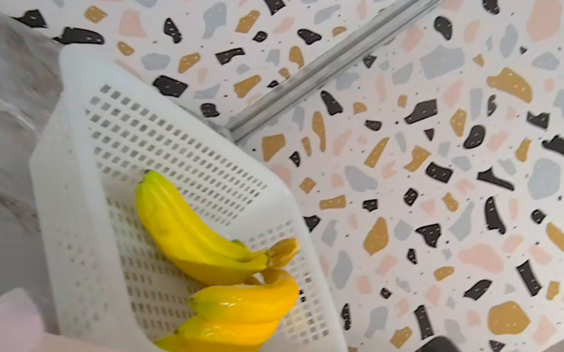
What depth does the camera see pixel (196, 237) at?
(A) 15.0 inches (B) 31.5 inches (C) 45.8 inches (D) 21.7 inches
D
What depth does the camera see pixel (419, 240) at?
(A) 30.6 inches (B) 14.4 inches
A
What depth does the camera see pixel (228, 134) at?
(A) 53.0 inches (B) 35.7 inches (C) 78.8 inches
B
